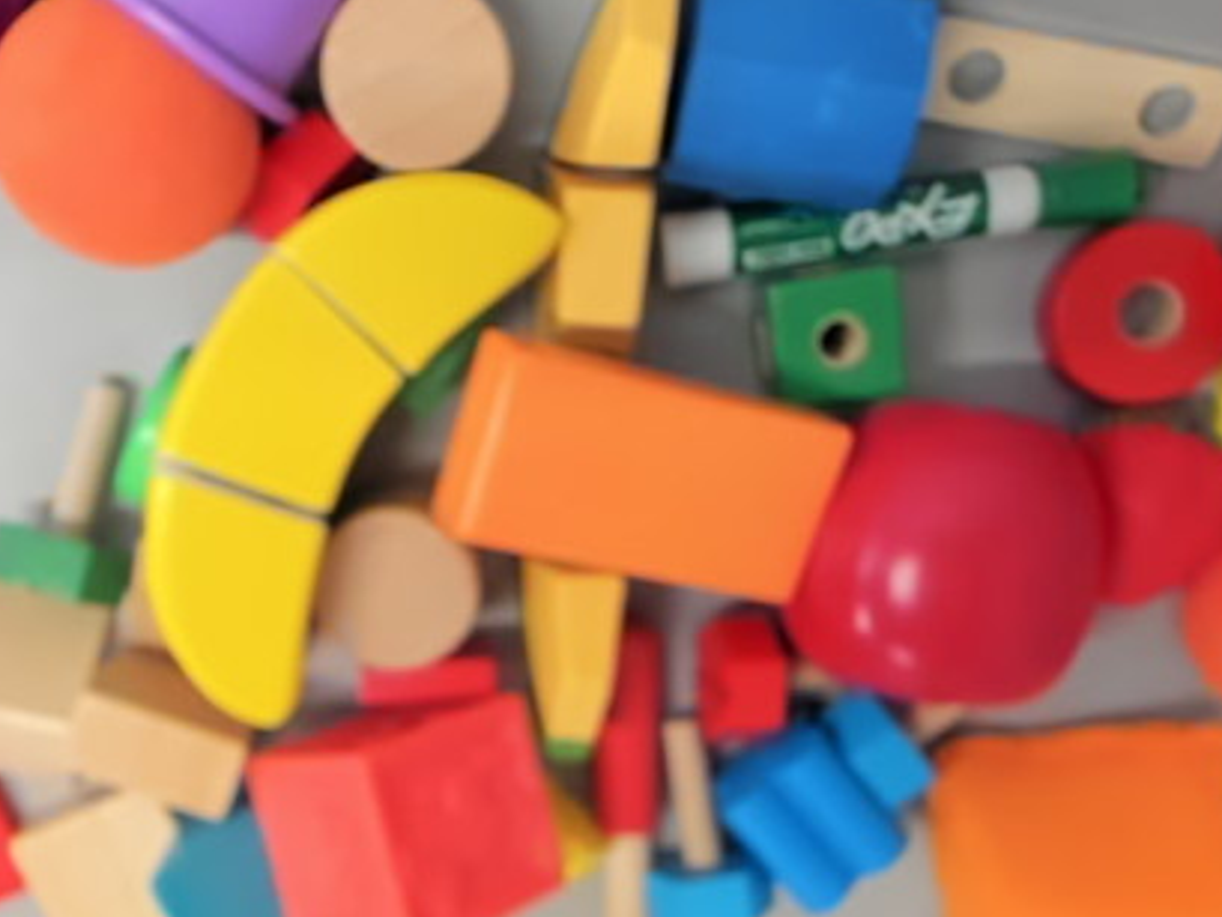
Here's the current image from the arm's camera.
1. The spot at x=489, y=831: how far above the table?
5.3 centimetres
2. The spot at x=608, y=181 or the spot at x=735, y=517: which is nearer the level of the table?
the spot at x=608, y=181
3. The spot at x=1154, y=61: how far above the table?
0.0 centimetres
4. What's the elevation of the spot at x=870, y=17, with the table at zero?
4.8 centimetres
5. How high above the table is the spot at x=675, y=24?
4.6 centimetres
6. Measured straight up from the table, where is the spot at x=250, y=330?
7.0 centimetres
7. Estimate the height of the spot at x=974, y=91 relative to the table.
0.0 centimetres
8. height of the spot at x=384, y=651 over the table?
4.1 centimetres
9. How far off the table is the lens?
40.4 centimetres
